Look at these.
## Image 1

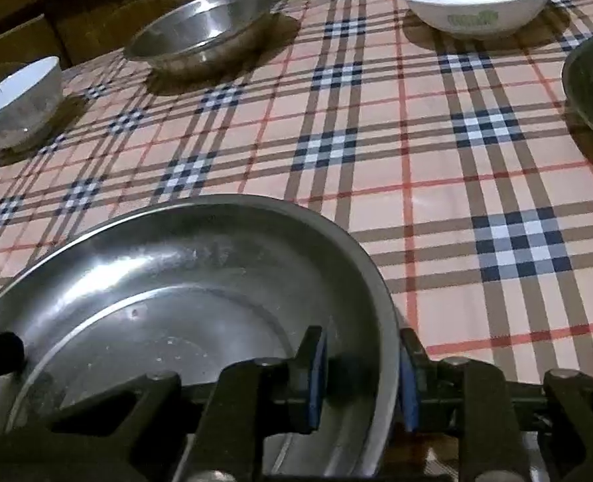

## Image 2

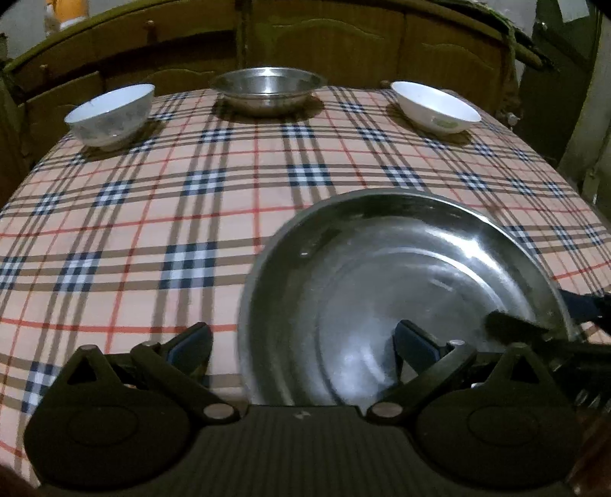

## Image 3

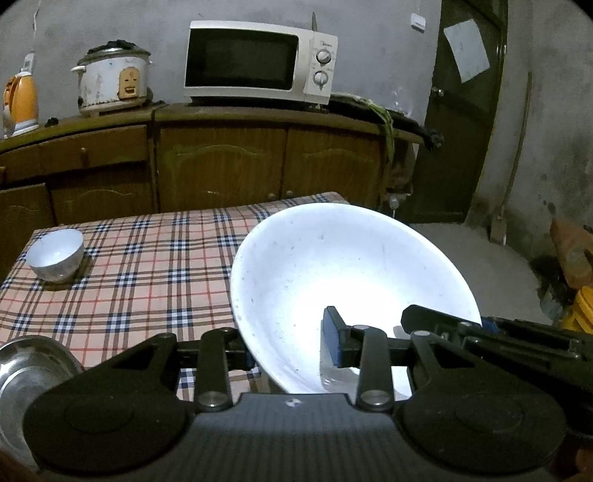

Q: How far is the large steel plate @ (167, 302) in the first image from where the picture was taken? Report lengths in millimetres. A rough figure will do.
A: 212 mm
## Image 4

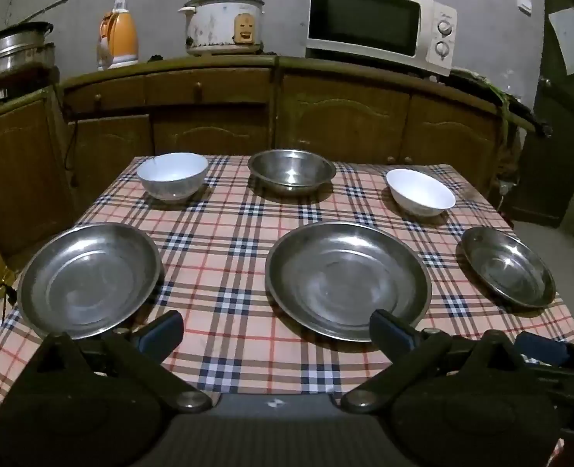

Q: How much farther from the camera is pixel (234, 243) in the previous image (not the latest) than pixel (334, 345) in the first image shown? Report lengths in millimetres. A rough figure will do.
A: 405 mm
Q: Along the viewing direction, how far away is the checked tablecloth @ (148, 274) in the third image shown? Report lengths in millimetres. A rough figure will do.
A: 444 mm
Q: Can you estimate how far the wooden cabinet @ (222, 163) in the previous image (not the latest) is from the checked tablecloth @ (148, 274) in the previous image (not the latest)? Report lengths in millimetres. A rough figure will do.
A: 428 mm
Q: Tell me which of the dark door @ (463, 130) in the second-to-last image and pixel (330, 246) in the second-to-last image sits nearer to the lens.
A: Pixel (330, 246) in the second-to-last image
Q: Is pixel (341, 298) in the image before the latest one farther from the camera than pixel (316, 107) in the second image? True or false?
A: False
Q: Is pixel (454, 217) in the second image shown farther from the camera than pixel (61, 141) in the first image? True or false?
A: False
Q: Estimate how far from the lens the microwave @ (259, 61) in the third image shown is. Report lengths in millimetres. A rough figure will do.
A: 677 mm
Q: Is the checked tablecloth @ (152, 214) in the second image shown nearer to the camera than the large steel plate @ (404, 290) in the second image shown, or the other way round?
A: The large steel plate
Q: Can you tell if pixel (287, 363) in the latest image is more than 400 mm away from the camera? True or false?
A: False
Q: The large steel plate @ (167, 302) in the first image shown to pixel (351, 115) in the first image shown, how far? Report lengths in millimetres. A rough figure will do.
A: 184 mm
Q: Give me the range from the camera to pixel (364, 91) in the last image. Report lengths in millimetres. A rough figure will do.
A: 710 mm
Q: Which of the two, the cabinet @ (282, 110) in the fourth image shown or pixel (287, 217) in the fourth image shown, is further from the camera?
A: The cabinet @ (282, 110) in the fourth image shown
